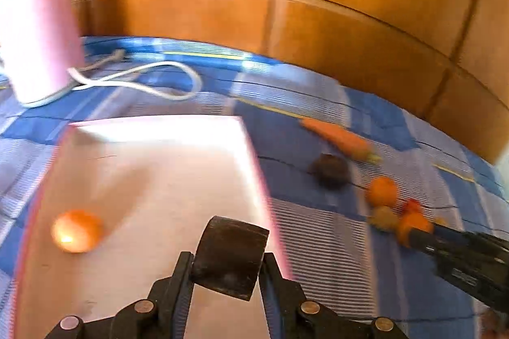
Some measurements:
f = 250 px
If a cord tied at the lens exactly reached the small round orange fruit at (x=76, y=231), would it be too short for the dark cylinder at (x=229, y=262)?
no
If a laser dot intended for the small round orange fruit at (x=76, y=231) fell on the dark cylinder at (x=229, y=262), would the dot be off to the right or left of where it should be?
right
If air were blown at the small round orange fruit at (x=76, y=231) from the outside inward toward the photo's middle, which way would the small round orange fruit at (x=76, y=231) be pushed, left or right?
right
